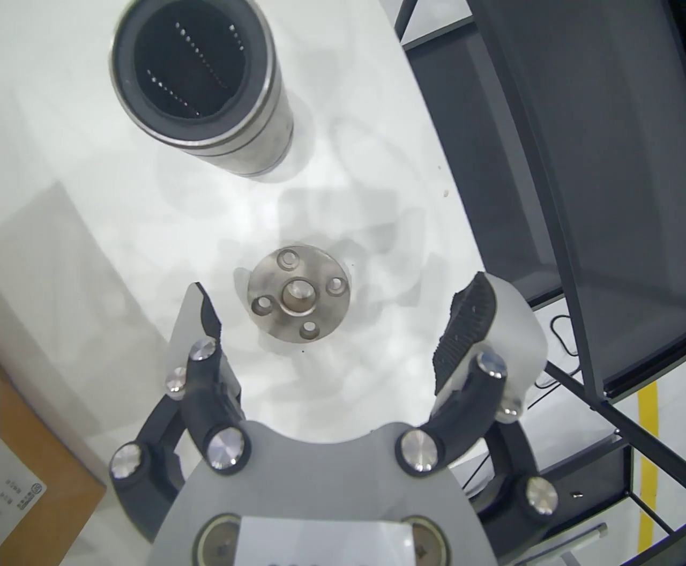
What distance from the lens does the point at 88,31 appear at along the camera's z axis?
0.399 feet

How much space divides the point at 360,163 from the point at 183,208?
10.7 cm

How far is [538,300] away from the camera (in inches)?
27.44

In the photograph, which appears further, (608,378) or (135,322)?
(608,378)

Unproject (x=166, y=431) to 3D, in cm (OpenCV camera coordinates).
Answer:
(-5.1, 4.8, 7.5)

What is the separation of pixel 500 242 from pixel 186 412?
785 mm

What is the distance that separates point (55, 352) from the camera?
0.544 ft

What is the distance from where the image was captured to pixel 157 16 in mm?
73

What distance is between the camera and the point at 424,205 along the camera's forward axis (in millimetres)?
155

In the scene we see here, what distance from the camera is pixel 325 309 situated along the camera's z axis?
5.52 inches

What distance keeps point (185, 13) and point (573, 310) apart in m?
0.55

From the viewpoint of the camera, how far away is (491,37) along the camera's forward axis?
1.026ft

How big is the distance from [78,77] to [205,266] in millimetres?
126

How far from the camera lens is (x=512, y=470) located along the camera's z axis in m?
0.06

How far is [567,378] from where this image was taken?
0.48 metres

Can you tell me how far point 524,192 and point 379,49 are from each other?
70.7 cm

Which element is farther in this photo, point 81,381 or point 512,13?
point 512,13

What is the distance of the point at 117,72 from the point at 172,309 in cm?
13.0

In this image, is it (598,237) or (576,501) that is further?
(576,501)

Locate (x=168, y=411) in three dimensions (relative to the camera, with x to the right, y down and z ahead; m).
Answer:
(-0.053, 0.044, 0.079)

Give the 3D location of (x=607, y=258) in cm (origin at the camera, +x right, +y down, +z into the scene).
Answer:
(41.8, -2.3, 36.2)

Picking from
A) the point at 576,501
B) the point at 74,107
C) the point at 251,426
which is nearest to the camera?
the point at 251,426

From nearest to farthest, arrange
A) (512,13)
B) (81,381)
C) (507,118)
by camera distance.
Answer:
(81,381)
(512,13)
(507,118)
